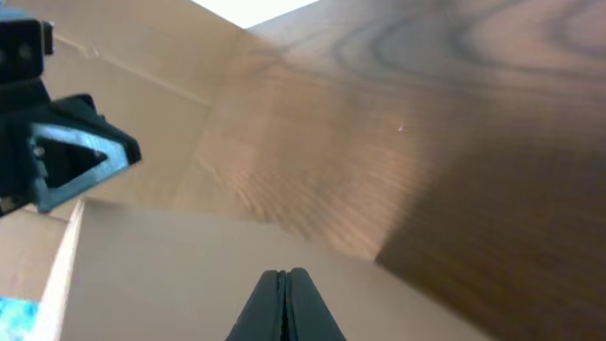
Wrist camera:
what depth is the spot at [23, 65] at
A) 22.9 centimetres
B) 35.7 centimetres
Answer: A) 22.9 centimetres
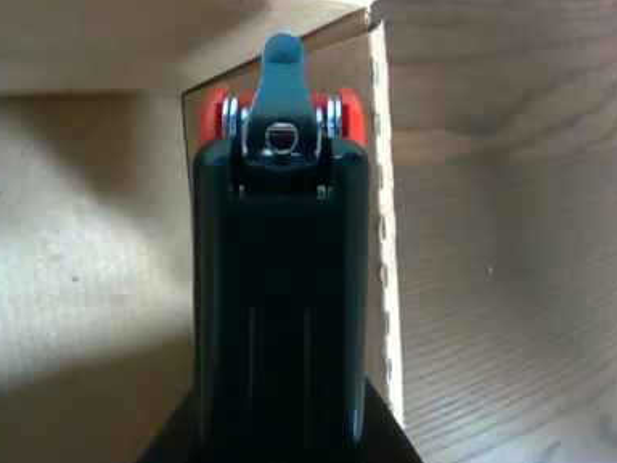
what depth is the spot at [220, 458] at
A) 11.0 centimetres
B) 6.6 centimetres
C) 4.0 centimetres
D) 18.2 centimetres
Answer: B) 6.6 centimetres
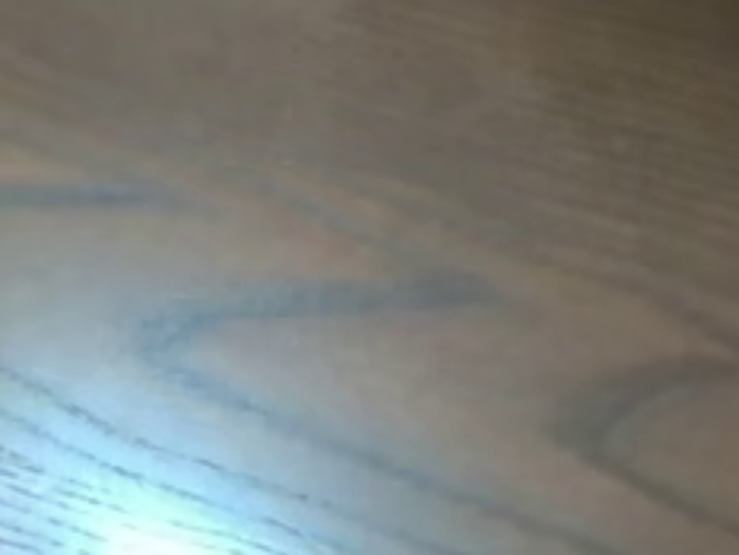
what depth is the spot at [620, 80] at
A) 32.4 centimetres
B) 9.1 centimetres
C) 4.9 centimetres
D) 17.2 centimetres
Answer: A) 32.4 centimetres
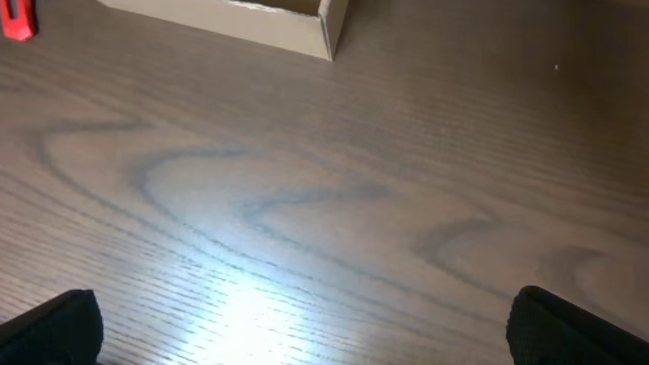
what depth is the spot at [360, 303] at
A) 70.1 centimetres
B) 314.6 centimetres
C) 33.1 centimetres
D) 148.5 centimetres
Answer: C) 33.1 centimetres
